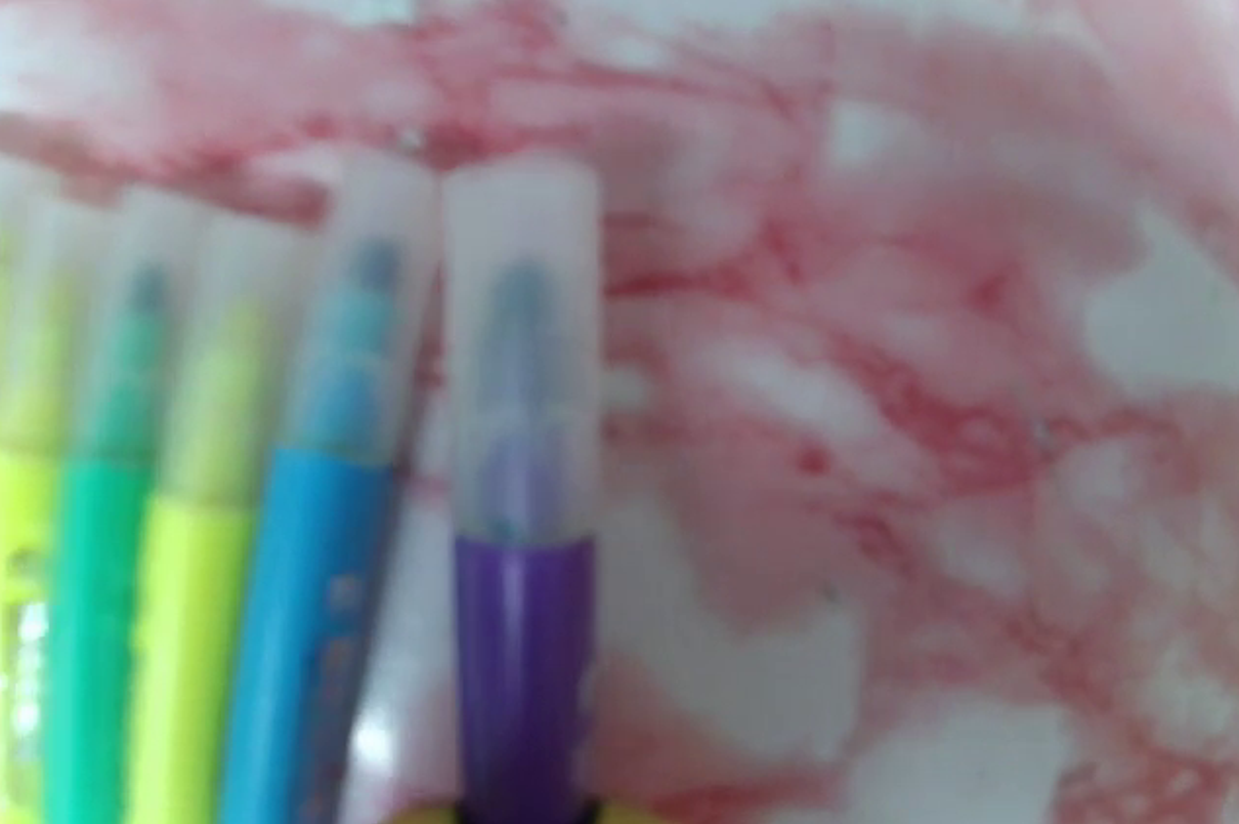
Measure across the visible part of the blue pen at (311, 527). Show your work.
Physical span ≈ 1.5 cm
Opposite edges: (260, 518), (381, 540)
Apparent span = √((381 - 260)² + (540 - 518)²) = 123 px
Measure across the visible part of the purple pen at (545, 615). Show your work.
Physical span ≈ 1.3 cm
Opposite edges: (458, 615), (593, 615)
Apparent span = 593 - 458 = 135 px
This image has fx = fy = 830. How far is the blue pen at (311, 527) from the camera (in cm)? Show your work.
Depth = focal length × physical span / apparent span = 830 × 1.5 / 123 = 10.1 cm
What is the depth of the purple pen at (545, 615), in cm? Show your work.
Depth = focal length × physical span / apparent span = 830 × 1.3 / 135 = 8.0 cm
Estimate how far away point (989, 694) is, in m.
0.10
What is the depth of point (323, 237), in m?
0.10
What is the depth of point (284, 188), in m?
0.10
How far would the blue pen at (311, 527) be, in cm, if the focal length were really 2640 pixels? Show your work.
Depth = focal length × physical span / apparent span = 2640 × 1.5 / 123 = 32.2 cm
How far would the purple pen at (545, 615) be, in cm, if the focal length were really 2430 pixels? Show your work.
Depth = focal length × physical span / apparent span = 2430 × 1.3 / 135 = 23.4 cm
